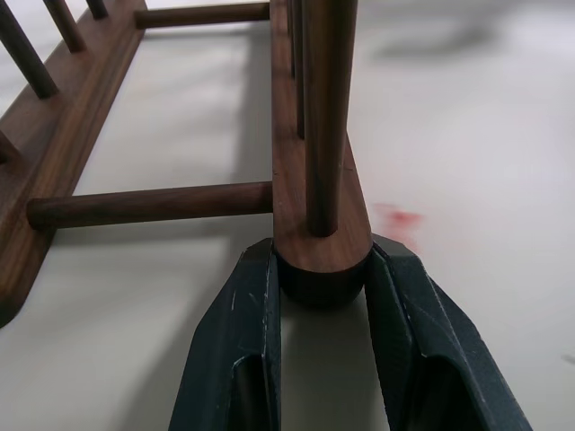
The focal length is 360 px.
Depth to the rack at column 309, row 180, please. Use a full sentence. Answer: In this image, the depth of the rack at column 309, row 180 is roughly 7.7 centimeters.
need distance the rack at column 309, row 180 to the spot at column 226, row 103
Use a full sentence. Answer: The Euclidean distance from the rack at column 309, row 180 to the spot at column 226, row 103 measures 10.1 centimeters.
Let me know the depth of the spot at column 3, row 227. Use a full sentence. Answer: The camera is separated from the spot at column 3, row 227 by 9.8 centimeters.
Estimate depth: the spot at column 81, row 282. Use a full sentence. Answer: The spot at column 81, row 282 lies at roughly 10.5 centimeters from the camera.
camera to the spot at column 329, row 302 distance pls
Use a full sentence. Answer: The spot at column 329, row 302 sits 9.1 centimeters from the camera.
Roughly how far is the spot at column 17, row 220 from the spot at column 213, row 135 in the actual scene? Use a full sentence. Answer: The vector from the spot at column 17, row 220 to the spot at column 213, row 135 has a length of 7.5 centimeters.
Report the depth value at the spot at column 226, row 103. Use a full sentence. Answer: The image puts the spot at column 226, row 103 at a depth of 16.2 centimeters.
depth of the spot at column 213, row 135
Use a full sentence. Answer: The spot at column 213, row 135 has a depth from the camera of 14.8 centimeters.
